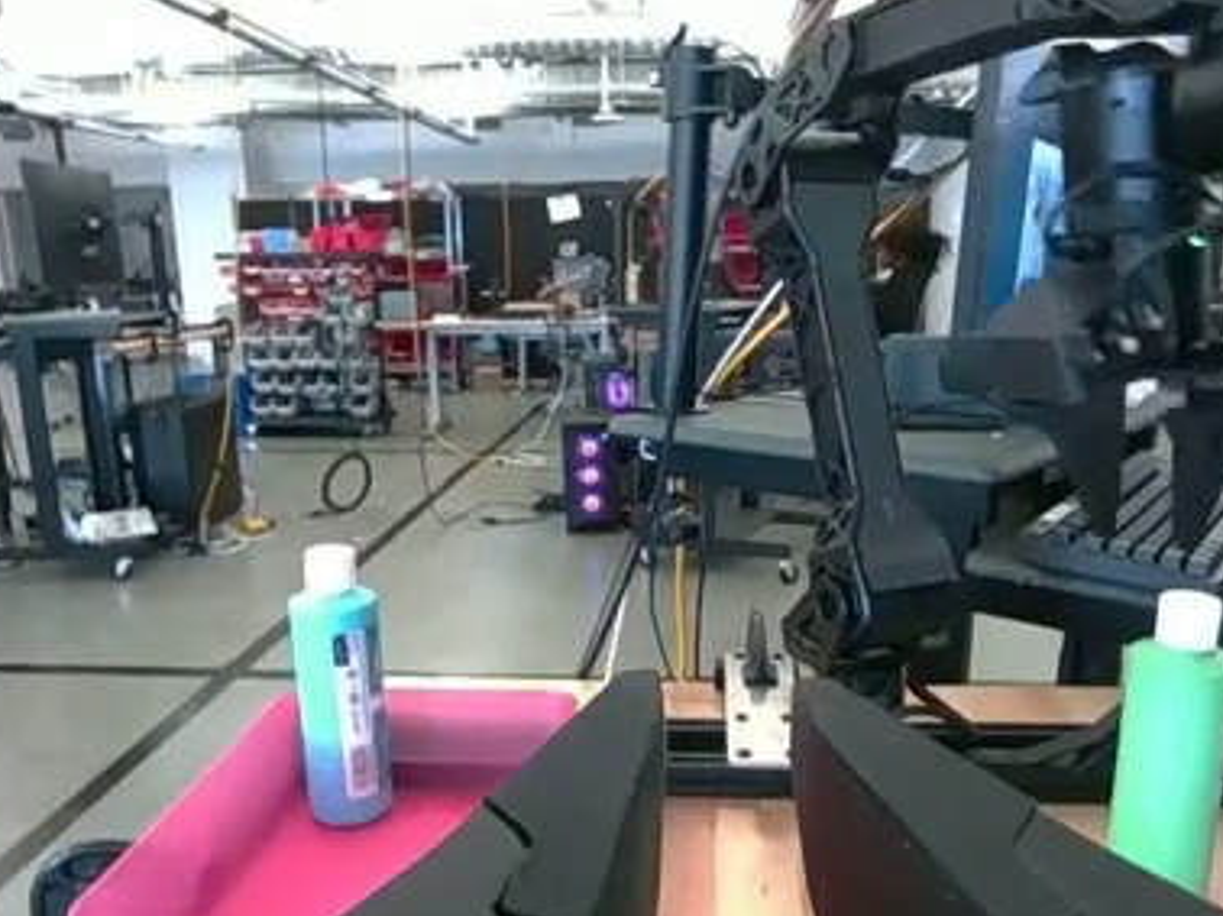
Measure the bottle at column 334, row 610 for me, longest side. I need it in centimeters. 16.6
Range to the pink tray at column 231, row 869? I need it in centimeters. 55.7
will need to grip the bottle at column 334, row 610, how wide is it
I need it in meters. 0.047
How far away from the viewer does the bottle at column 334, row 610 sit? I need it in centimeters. 58.4
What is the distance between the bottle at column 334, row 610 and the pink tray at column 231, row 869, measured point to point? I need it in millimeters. 147
